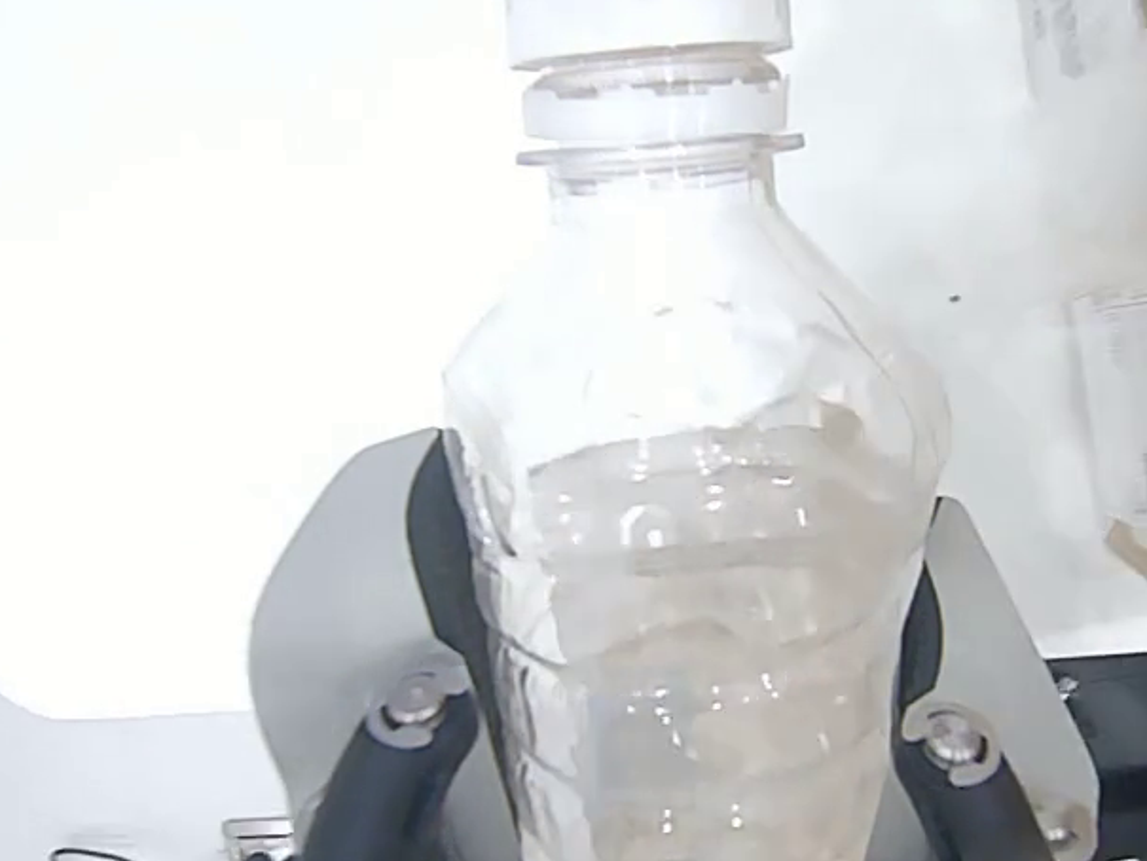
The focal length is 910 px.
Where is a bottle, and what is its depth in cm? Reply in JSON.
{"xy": [696, 440], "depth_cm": 9.2}
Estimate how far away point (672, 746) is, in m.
0.106
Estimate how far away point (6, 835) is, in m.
1.118
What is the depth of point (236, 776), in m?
1.079
